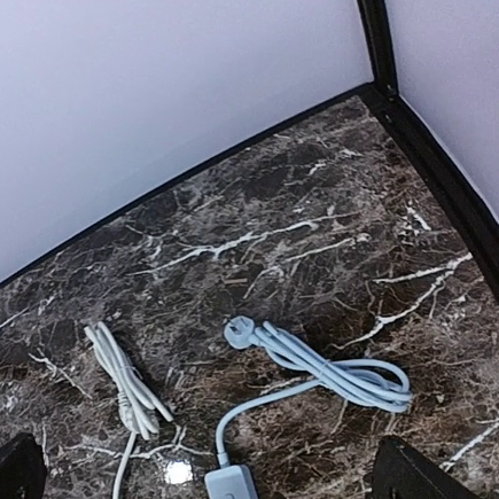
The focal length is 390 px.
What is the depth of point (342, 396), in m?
0.374
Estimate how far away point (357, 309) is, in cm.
40.6
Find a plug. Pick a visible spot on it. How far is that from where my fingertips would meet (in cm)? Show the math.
Where the fingertips would meet: pixel (209, 462), depth ≈ 9.4 cm
Plug: pixel (240, 328), depth ≈ 43.3 cm
Ahead = object depth − fingertip depth = 43.3 − 9.4 = 33.9 cm
Right of the fingertips ≈ 3.5 cm
Down from the fingertips ≈ 2.1 cm
Straight-line distance = √(ahead² + right² + down²) = √(33.9² + 3.5² + 2.1²) = 34.1 cm
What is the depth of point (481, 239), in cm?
37.5
